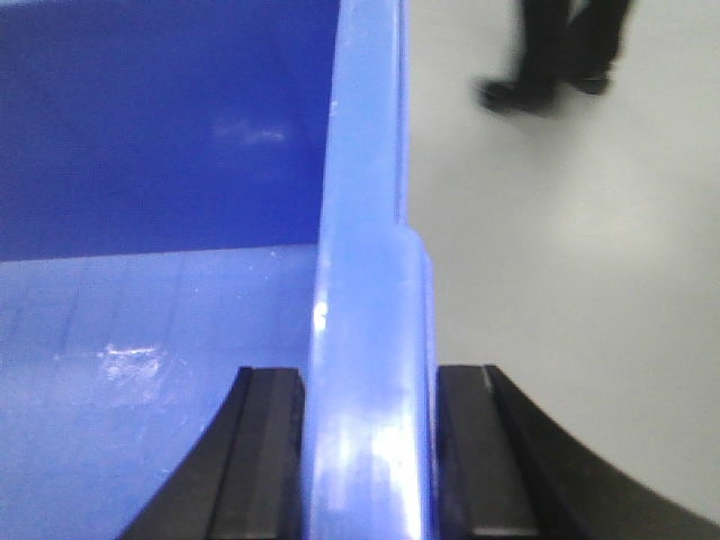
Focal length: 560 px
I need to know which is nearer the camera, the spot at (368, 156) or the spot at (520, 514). spot at (520, 514)
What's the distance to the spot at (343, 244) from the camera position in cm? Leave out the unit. 12.8
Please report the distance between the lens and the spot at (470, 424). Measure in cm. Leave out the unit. 9.7
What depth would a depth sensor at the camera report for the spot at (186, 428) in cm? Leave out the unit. 28.2
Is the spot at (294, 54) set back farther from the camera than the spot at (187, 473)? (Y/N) Y.
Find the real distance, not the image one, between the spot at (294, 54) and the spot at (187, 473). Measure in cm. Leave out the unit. 18.1
